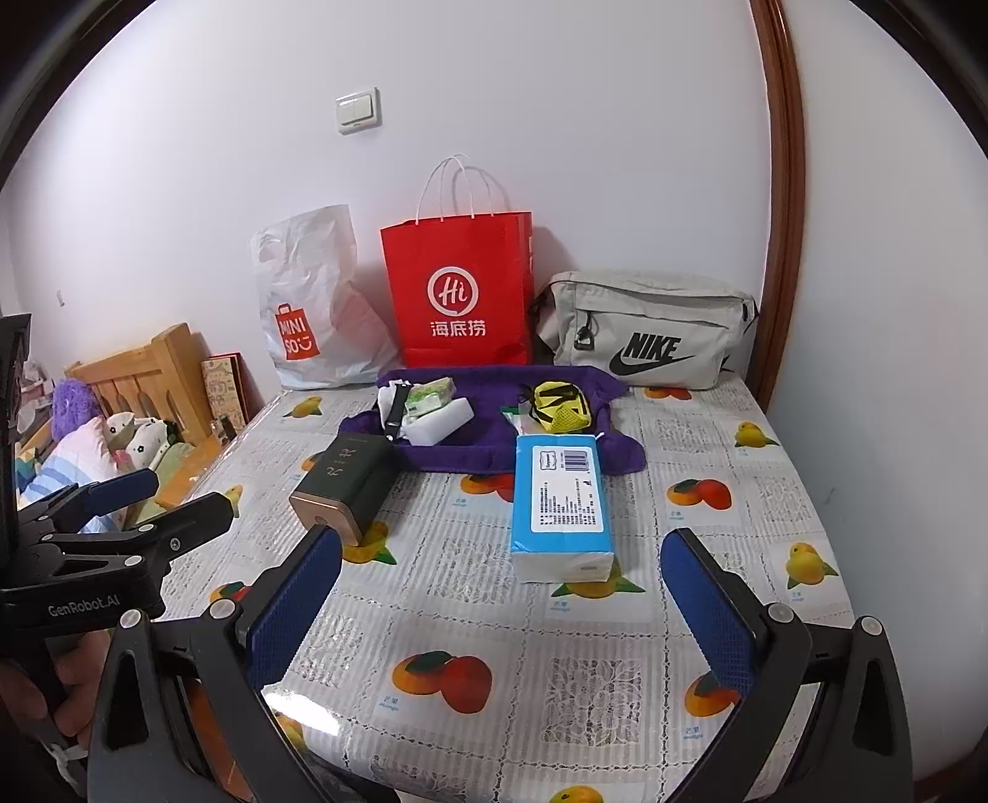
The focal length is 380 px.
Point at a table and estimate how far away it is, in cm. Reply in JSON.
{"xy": [618, 680], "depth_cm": 24.7}
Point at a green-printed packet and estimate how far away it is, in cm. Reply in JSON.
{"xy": [430, 396], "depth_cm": 49.7}
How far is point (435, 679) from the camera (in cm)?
25.8
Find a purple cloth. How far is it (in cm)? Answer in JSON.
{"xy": [494, 448], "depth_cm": 44.4}
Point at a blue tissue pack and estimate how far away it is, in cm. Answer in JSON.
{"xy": [562, 504], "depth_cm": 34.0}
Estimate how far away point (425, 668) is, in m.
0.267
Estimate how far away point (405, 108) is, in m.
0.505
